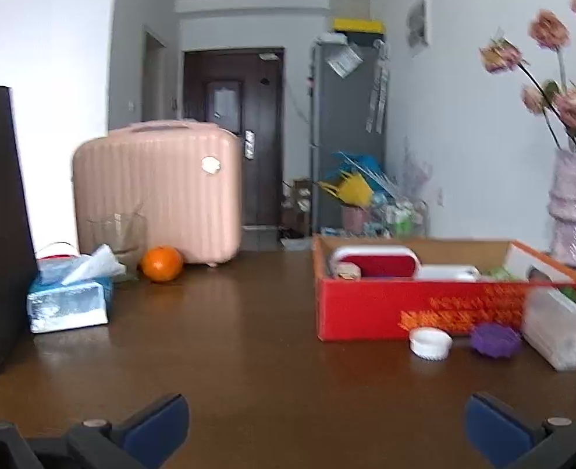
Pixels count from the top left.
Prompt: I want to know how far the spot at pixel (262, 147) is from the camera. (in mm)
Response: The camera is 4955 millimeters from the spot at pixel (262, 147).

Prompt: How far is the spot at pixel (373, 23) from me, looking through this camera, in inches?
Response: It's about 125.3 inches away.

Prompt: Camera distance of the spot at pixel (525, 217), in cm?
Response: Its depth is about 132.4 centimeters.

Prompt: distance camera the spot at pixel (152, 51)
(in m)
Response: About 3.843 meters.

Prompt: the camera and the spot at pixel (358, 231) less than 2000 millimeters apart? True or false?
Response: False

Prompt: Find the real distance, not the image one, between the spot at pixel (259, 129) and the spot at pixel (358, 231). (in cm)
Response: Around 250.6 centimeters.

